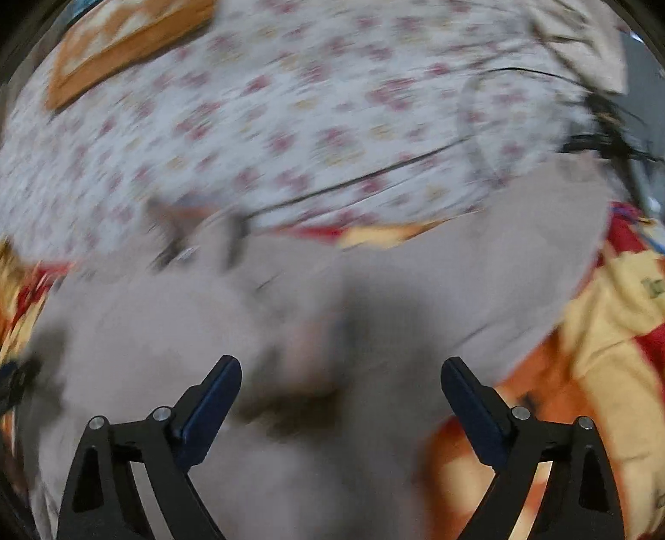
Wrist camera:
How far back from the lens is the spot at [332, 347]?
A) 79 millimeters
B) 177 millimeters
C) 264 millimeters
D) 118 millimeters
B
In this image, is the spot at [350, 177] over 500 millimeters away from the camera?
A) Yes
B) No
B
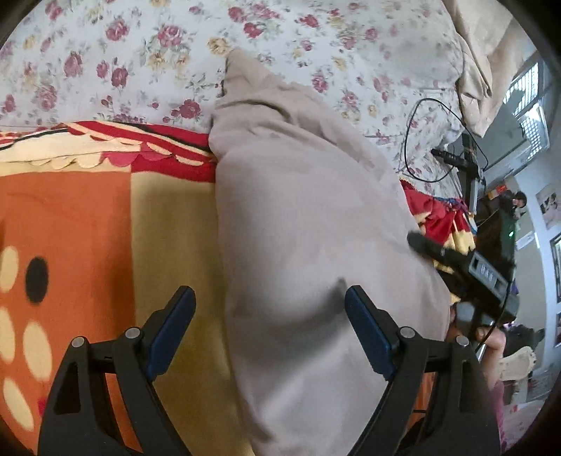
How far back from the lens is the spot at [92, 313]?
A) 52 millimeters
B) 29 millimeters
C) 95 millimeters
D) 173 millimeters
C
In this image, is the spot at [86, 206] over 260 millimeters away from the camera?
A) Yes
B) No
B
